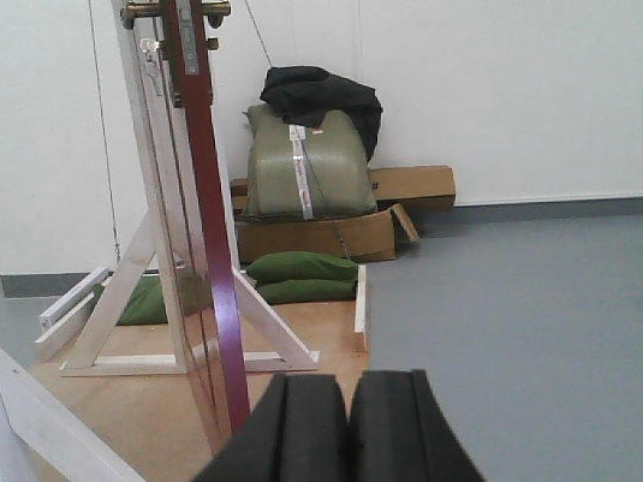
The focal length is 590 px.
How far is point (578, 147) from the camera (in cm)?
320.8
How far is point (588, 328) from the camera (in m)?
2.109
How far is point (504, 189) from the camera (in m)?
3.309
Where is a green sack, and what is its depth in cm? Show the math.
Location: (293, 265)
Edges: (246, 268), (357, 265)
Span in pixels = sqrt((357 - 246)^2 + (268 - 265)^2) = 111 px
Physical span ≈ 45.1 cm
Distance from the camera = focal length * physical span / span in pixels = 590 * 45.1 / 111 = 239.7 cm
